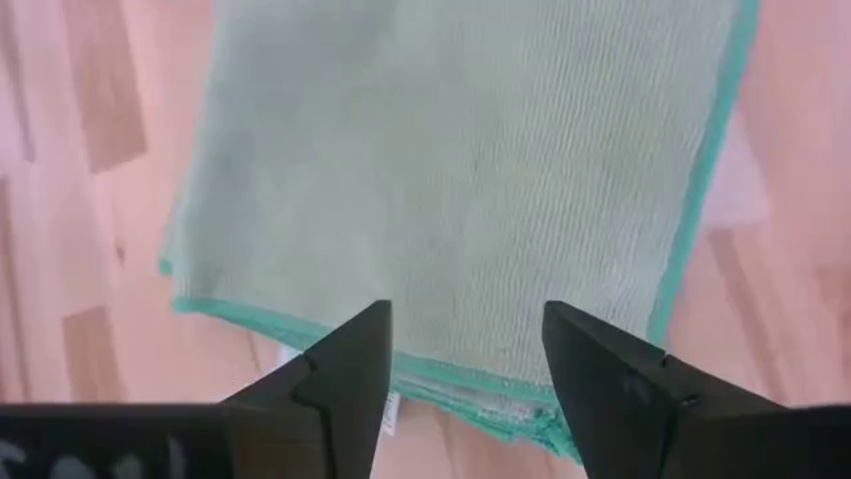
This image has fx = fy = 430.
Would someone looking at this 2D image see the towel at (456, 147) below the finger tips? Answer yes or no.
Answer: No.
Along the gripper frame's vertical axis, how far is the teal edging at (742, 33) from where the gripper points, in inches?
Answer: In the tool frame, the vertical correction needed to align with the teal edging at (742, 33) is 2.8 inches up.
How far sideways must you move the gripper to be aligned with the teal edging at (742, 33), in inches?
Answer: The sideways correction needed to align the end effector with the teal edging at (742, 33) is 3.9 inches right.
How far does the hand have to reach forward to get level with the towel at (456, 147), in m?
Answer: The remaining forward travel before the fingers are even with the towel at (456, 147) is 0.086 metres.
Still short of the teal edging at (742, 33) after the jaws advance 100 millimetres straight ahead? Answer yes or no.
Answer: No
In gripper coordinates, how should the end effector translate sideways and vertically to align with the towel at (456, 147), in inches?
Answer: Aligning the claw with the towel at (456, 147) in the gripper's own frame takes 0.1 inches right and 1.2 inches up.
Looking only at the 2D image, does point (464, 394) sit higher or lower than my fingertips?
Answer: Point (464, 394) is lower in the 2D image.
